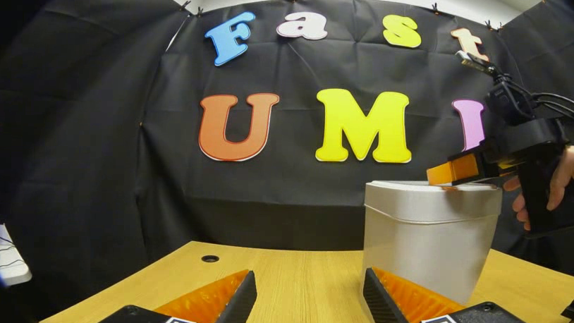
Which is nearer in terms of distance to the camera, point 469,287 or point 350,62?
point 469,287

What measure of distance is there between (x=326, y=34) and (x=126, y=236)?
116.9 cm

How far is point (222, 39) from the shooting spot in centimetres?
82.0

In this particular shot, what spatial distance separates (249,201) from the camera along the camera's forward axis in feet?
2.36

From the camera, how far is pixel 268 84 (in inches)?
31.24

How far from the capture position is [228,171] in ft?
2.45

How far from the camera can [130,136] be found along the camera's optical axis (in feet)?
2.26

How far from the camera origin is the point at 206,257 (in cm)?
57.5

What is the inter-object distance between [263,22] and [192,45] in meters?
0.33

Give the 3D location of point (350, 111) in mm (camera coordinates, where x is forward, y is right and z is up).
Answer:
(742, 214, 199)

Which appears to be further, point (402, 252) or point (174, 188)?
point (174, 188)

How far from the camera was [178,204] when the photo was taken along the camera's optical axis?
74.9 cm

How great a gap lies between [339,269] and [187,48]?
112.5 cm

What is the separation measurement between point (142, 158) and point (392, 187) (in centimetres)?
83.5

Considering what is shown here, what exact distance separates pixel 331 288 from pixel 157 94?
37.80 inches

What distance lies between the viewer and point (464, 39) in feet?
2.31

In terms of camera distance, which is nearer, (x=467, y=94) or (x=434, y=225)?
(x=434, y=225)

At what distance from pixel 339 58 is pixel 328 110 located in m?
0.26

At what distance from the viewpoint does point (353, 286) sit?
430 millimetres

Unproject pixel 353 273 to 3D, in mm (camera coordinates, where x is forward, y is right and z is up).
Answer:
(501, 168, -333)

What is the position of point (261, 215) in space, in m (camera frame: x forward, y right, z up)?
(0.711, -0.087, -0.197)
